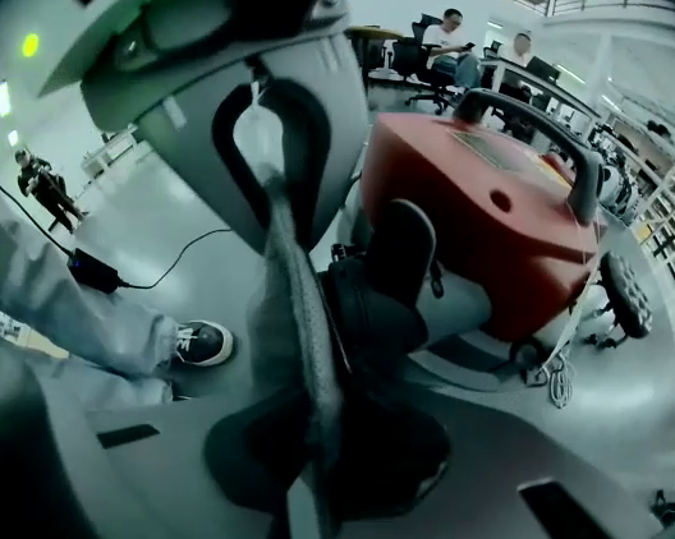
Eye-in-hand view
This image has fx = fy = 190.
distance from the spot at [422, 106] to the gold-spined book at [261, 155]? I can't see the gold-spined book here.
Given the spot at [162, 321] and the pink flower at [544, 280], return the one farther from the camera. The camera can't see the pink flower from here.
